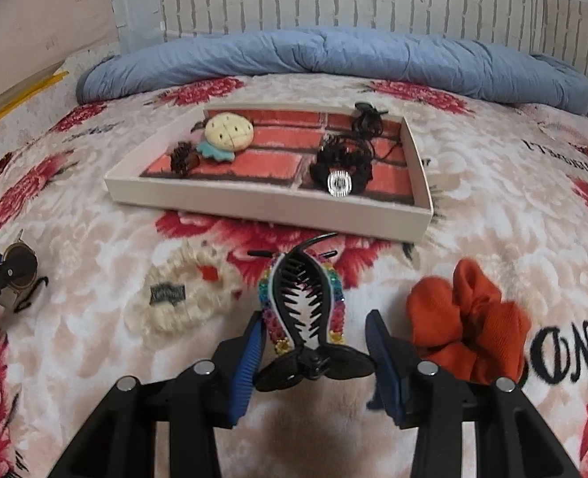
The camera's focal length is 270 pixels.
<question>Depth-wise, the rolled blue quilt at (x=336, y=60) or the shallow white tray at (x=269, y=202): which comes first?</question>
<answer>the shallow white tray</answer>
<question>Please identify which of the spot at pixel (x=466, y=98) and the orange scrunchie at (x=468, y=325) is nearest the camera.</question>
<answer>the orange scrunchie at (x=468, y=325)</answer>
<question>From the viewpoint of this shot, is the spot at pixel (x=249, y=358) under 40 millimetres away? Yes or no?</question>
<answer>no</answer>
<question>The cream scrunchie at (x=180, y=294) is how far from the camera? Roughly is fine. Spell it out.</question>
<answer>one hundred sixty-nine millimetres</answer>
